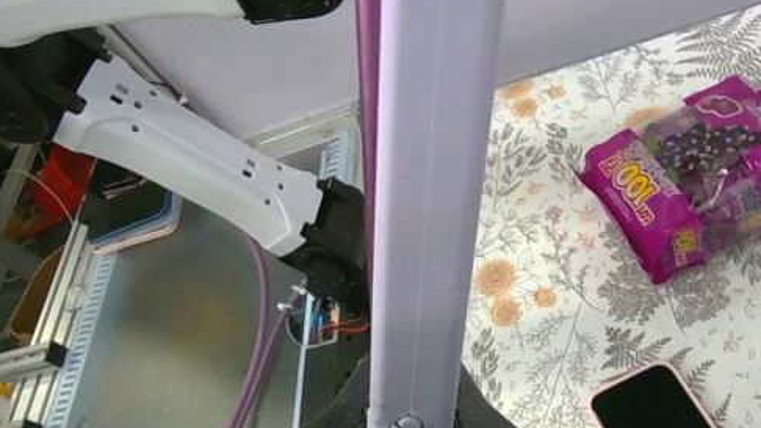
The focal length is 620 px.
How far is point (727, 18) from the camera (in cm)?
64.3
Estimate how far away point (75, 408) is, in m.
0.75
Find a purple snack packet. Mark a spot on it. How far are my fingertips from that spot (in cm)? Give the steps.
Where the fingertips would meet: at (409, 368), depth ≈ 14.9 cm
Purple snack packet: at (721, 173), depth ≈ 47.1 cm
Ahead = object depth - fingertip depth = 47.1 - 14.9 = 32.2 cm
Right of the fingertips ≈ 23.7 cm
Down from the fingertips ≈ -10.9 cm
Straight-line distance = √(ahead² + right² + down²) = √(32.2² + 23.7² + (-10.9)²) = 41.4 cm
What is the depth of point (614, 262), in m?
0.56
